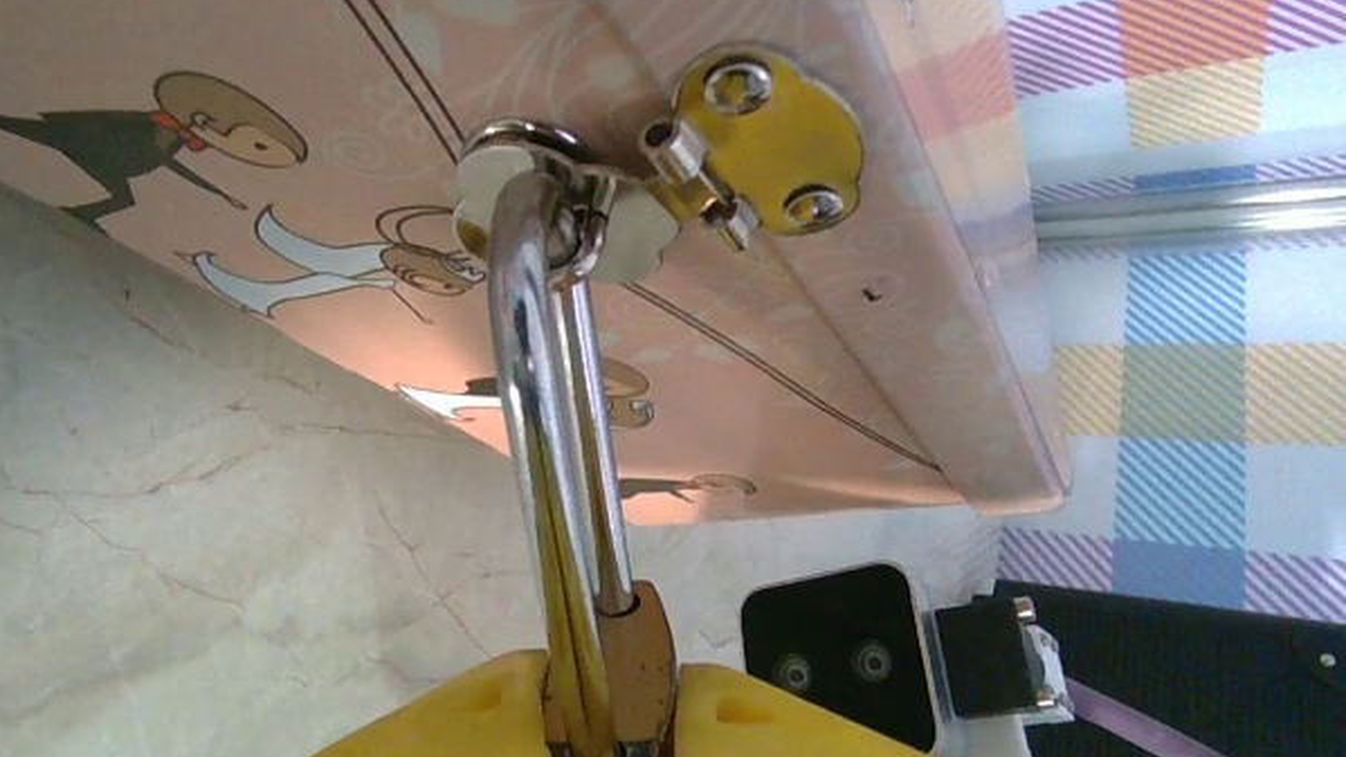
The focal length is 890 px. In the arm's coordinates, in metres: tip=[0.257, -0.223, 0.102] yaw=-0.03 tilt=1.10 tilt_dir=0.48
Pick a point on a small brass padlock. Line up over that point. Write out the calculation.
Small brass padlock: pixel (643, 659)
Going straight down, the gripper lands at: (157, 615)
Error right in the image: about -0.013 m, ignoring height (the point only appears right of the landing spot because of the viewpoint)
Error up in the image: about 0.012 m, ignoring height (the point only appears below the landing spot because of the viewpoint)
Image right, in the arm's axes = (cos(yaw), sin(yaw)) = (cos(-0.03), sin(-0.03)) = (1.000, -0.030)
Image up, in the arm's axes = (-sin(yaw), cos(yaw)) = (0.030, 1.000)
Move = error right * image right + error up * image up = -0.013 * (1.000, -0.030) + 0.012 * (0.030, 1.000) = (-0.013, 0.012) m
New position = tip + move = (0.257, -0.223) + (-0.013, 0.012) = (0.244, -0.211) m
Length of the move = sqrt((-0.013)^2 + 0.012^2) = 0.018 m
Lined up before the move (within 0.02 m)? 0.018 < 0.02, so yes
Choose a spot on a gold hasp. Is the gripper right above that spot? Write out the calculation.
Gold hasp: pixel (774, 138)
Going straight down, the gripper lands at: (157, 615)
Error right in the image: about -0.018 m, ignoring height (the point only appears right of the landing spot because of the viewpoint)
Error up in the image: about 0.053 m
Image right, in the arm's axes = (cos(yaw), sin(yaw)) = (cos(-0.03), sin(-0.03)) = (1.000, -0.030)
Image up, in the arm's axes = (-sin(yaw), cos(yaw)) = (0.030, 1.000)
Move = error right * image right + error up * image up = -0.018 * (1.000, -0.030) + 0.053 * (0.030, 1.000) = (-0.016, 0.054) m
New position = tip + move = (0.257, -0.223) + (-0.016, 0.054) = (0.241, -0.169) m
Length of the move = sqrt((-0.016)^2 + 0.054^2) = 0.056 m
Lined up (within 0.02 m)? 0.056 >= 0.02, so no
